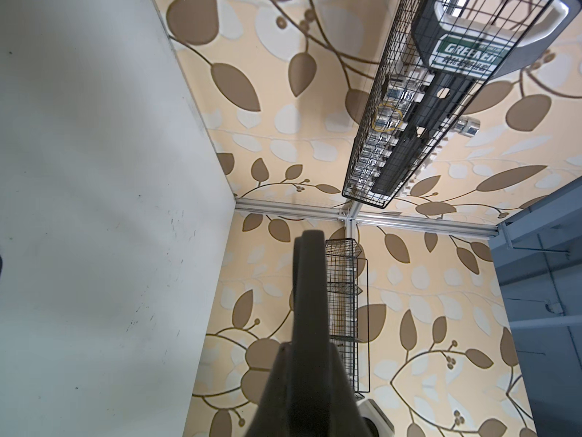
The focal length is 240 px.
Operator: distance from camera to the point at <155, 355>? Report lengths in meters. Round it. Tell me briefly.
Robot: 0.44 m.
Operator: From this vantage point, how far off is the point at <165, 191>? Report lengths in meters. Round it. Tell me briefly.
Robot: Maybe 0.43 m.
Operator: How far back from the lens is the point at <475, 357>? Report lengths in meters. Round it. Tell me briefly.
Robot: About 0.69 m from the camera.
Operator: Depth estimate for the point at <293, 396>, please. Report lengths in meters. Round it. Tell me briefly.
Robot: 0.06 m or so.
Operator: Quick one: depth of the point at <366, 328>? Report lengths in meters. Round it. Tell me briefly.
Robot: Looks like 0.72 m.
